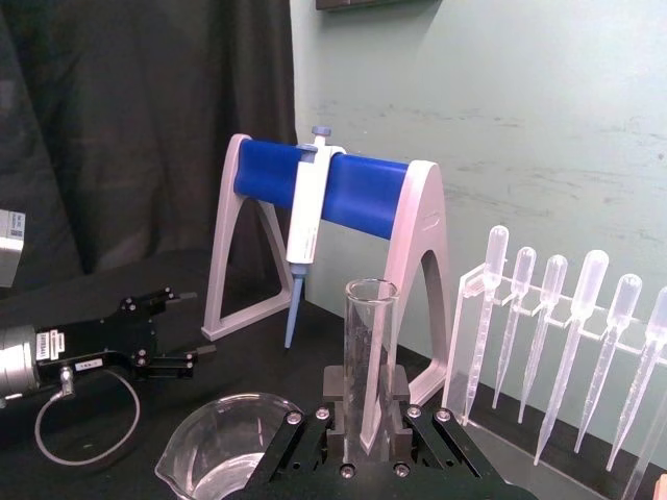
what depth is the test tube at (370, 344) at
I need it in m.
0.135 m
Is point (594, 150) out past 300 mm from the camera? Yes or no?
yes
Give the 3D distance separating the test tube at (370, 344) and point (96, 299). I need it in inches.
26.6 in
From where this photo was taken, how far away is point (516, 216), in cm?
70.6 cm
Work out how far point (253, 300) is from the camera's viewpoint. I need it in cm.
68.8 cm
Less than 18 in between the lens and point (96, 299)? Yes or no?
no
